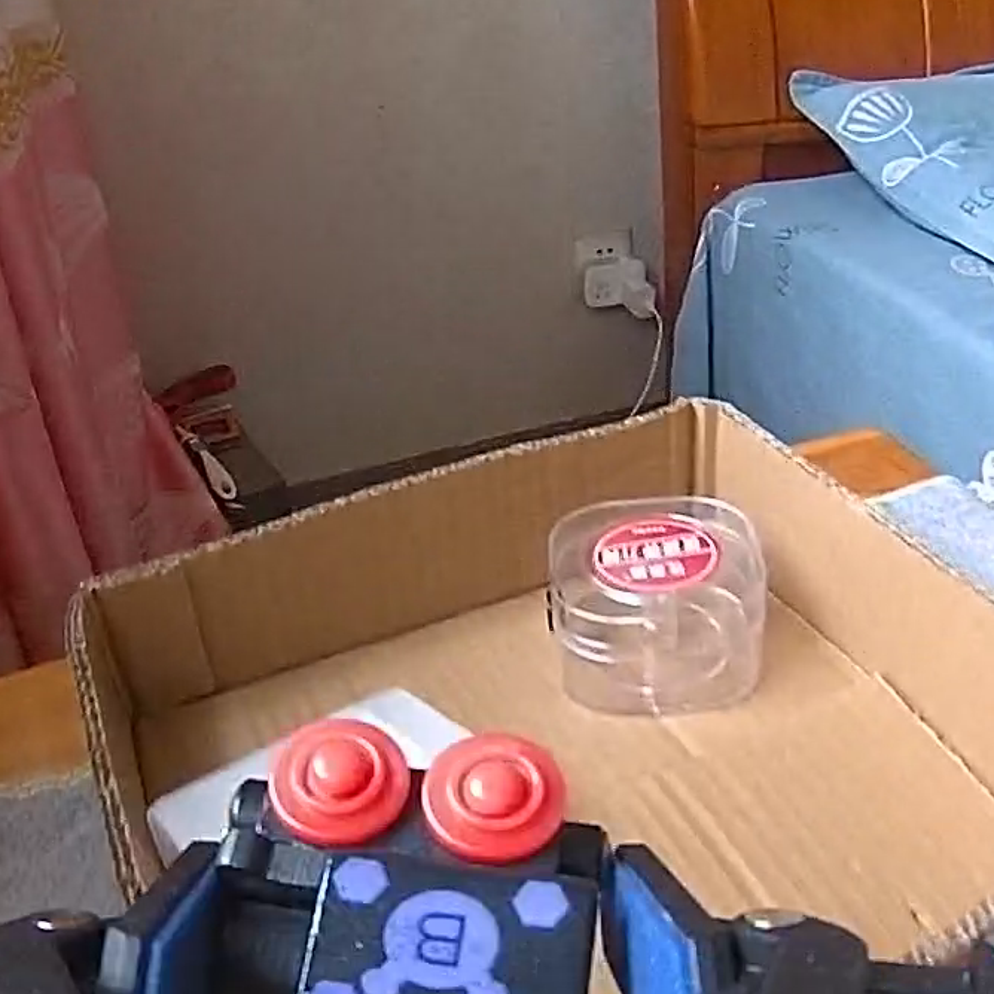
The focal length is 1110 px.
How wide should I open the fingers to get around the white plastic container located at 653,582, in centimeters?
~7.3 cm
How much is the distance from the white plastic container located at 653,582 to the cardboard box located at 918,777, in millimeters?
~108 mm
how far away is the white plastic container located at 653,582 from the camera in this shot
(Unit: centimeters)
~36.0 cm
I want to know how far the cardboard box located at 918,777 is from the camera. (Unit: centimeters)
~32.4 cm
